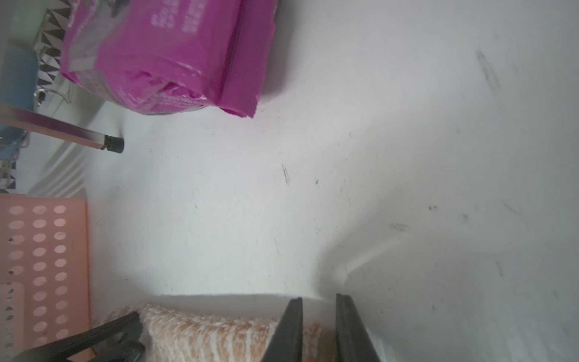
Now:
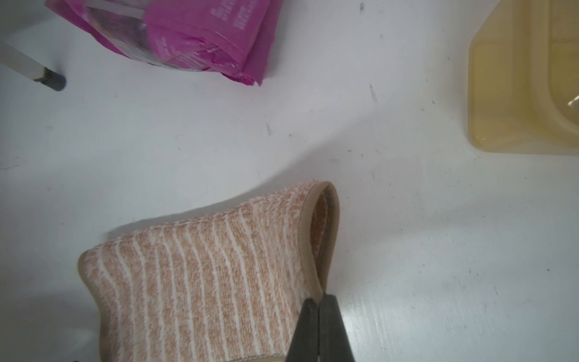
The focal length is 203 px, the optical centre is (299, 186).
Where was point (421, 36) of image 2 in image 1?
out of view
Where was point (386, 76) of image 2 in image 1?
out of view
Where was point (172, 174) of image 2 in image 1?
[189, 238]
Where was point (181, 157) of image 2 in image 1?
[195, 217]
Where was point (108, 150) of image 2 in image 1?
[146, 208]
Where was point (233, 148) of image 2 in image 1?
[243, 206]
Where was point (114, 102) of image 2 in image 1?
[148, 158]
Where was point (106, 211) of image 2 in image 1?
[147, 272]
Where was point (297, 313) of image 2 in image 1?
moved
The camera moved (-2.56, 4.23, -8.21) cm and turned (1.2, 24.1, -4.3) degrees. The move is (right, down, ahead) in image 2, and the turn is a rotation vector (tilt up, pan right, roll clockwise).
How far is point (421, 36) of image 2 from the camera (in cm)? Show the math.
In image 1: out of view, so can't triangulate
Estimated depth ≈ 17.9 cm
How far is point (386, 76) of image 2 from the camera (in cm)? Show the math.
In image 1: out of view, so can't triangulate
Estimated depth ≈ 17.9 cm
